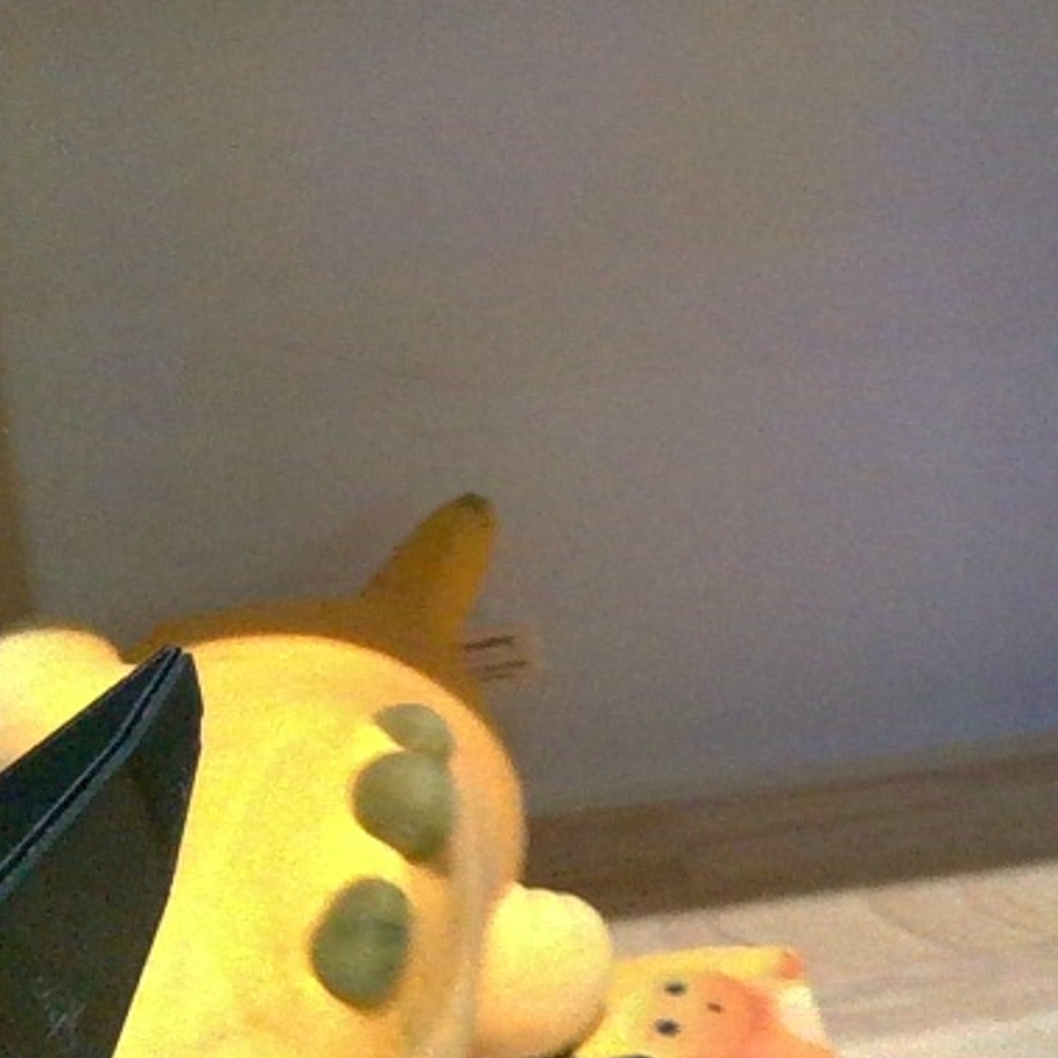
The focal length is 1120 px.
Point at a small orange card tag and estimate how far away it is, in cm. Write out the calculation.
Pixel: (721, 1025)
Edges: (587, 1036), (820, 1008)
Apparent size = sqrt((820 - 587)^2 + (1036 - 1008)^2) = 235 px
Actual size: about 7.1 cm
Distance = focal length * actual size / apparent size = 1120 * 7.1 / 235 = 33.8 cm
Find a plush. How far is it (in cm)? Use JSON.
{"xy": [319, 880], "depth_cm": 21.0}
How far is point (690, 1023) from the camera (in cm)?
33.0
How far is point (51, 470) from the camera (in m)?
0.458
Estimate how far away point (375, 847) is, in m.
0.217
